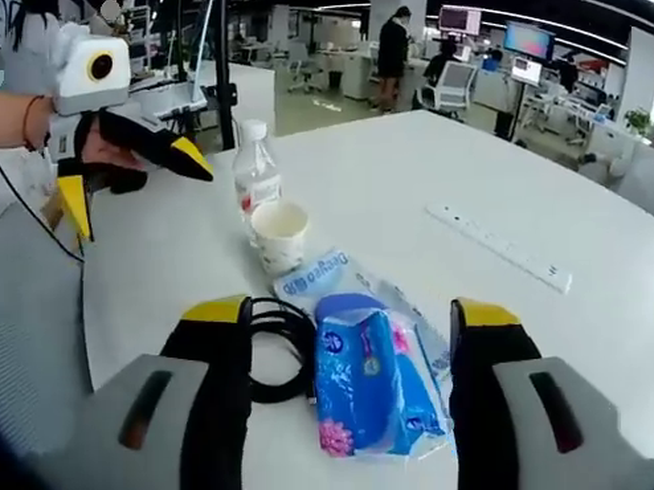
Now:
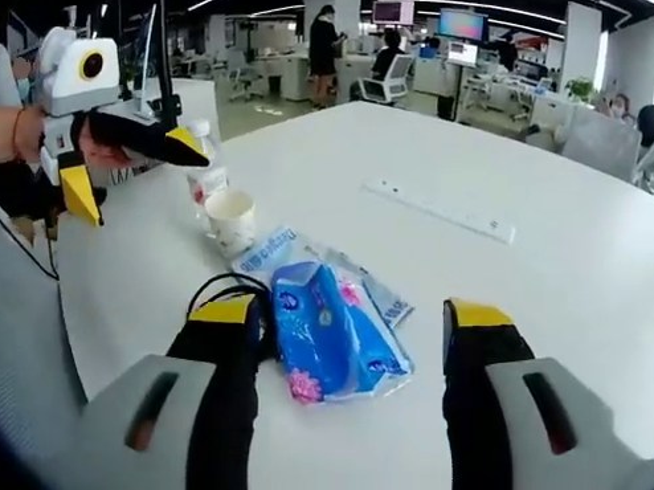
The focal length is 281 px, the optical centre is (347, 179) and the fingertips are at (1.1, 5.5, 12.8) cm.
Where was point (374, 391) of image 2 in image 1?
[410, 454]
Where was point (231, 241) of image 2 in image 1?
[275, 259]
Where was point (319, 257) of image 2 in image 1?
[371, 289]
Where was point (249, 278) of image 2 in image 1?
[292, 307]
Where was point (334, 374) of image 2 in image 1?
[369, 427]
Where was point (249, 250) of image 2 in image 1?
[295, 272]
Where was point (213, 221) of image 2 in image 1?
[259, 237]
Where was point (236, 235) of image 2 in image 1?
[282, 254]
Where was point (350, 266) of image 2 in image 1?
[402, 305]
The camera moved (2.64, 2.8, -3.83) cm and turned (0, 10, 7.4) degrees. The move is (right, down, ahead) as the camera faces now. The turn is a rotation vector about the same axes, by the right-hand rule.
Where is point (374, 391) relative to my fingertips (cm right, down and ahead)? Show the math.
Same point in image 1: (410, 454)
Lens distortion: too large to triangulate
Depth ≈ 16.5 cm
Right of the camera ≈ 2.0 cm
Down from the camera ≈ 16.0 cm
Offset = (right, down, depth) − fingertips = (2.0, 16.0, 16.5) − (1.1, 5.5, 12.8) = (0.9, 10.5, 3.7) cm
Between the fingers? no
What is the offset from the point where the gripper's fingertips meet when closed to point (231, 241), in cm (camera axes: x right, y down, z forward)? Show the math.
Same point in image 1: (275, 259)
Lens distortion: small
With the camera's turn undone = (275, 259) rotated by (0, -10, -7.4) degrees = (232, 276)
Shift in y = 276 − 241 = 35 px
Pixels from centre = 276 − 179 = 97 px
Depth = (focal length × move down − pixels from centre × move ahead) ÷ shift = (281 × 2.8 − 97 × (-3.83)) ÷ 35 = (786.8 − (-371.51)) ÷ 35 = 1158.31 ÷ 35 = 33.1 cm
Right of the camera ≈ -15.0 cm
Down from the camera ≈ 8.0 cm
Offset = (right, down, depth) − fingertips = (-15.0, 8.0, 33.1) − (1.1, 5.5, 12.8) = (-16.1, 2.5, 20.3) cm
Between the fingers? no
